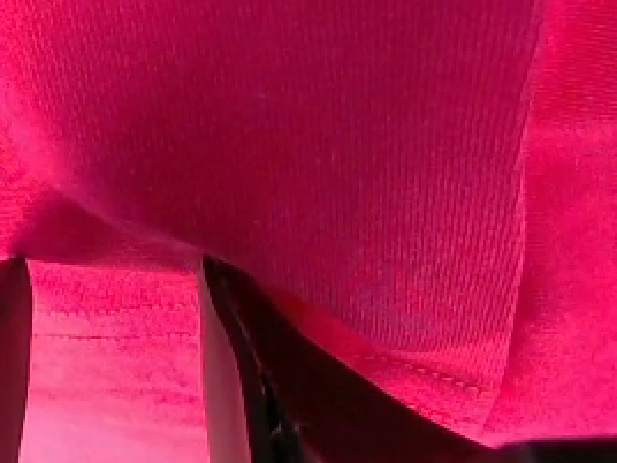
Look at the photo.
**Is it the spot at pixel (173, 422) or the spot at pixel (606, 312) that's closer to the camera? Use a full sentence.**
From the camera's viewpoint, the closer of the spot at pixel (173, 422) and the spot at pixel (606, 312) is the spot at pixel (606, 312).

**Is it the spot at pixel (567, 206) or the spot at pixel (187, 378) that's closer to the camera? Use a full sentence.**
From the camera's viewpoint, the closer of the spot at pixel (567, 206) and the spot at pixel (187, 378) is the spot at pixel (567, 206).

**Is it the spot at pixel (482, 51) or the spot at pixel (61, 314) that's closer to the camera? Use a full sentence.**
From the camera's viewpoint, the closer of the spot at pixel (482, 51) and the spot at pixel (61, 314) is the spot at pixel (482, 51).

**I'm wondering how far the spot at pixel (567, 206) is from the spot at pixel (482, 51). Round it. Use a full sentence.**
distance from the spot at pixel (482, 51) to the spot at pixel (567, 206) is roughly 3 cm

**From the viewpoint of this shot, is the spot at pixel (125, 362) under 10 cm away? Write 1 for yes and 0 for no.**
0

